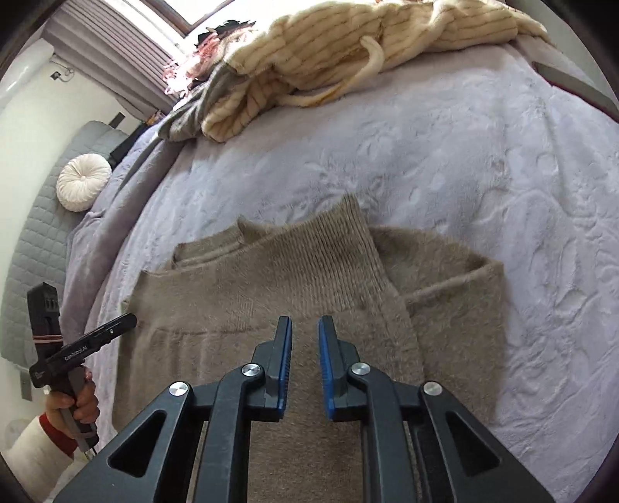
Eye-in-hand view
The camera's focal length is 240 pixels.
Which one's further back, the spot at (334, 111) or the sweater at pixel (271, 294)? The spot at (334, 111) sits farther back.
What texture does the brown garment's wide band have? Vertical ribbed knit
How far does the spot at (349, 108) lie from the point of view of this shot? That's 214 millimeters.
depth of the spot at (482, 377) That's 85 millimeters.
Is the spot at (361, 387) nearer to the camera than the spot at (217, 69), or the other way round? Looks like the spot at (361, 387).
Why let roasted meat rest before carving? Resting helps the meat keep more of its juices when it is cut.
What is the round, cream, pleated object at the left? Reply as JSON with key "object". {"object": "cushion"}
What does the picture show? Two dark gripper jaws are over a folded brown knit garment on a bed with a pale grey-lilac cover, while a hand holds another black gripper device at the left.
